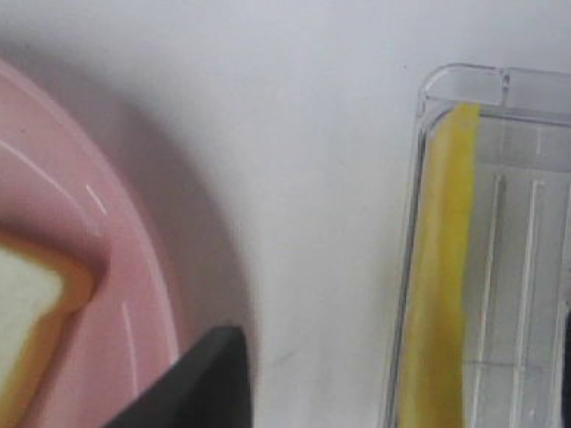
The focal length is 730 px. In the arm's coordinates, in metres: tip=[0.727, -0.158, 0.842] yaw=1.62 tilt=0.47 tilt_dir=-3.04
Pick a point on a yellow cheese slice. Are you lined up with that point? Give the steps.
Yellow cheese slice: at (437, 339)
Spot straight below the gripper: (395, 346)
Gap right in the picture ≈ 0.008 m
Gap up in the picture ≈ 0.003 m
Picture right, in the arm's axes = (cos(yaw), sin(yaw)) = (cos(1.62), sin(1.62)) = (-0.049, 0.999)
Picture up, in the arm's axes = (-sin(yaw), cos(yaw)) = (-0.999, -0.049)
Move = gap right × picture right + gap up × picture up = 0.008 × (-0.049, 0.999) + 0.003 × (-0.999, -0.049) = (-0.003, 0.008) m
Target = tip + move = (0.727, -0.158) + (-0.003, 0.008) = (0.724, -0.150) m
Distance to move = √((-0.003)² + 0.008²) = 0.009 m
Lined up (within 0.02 m)? 0.009 < 0.02, so yes
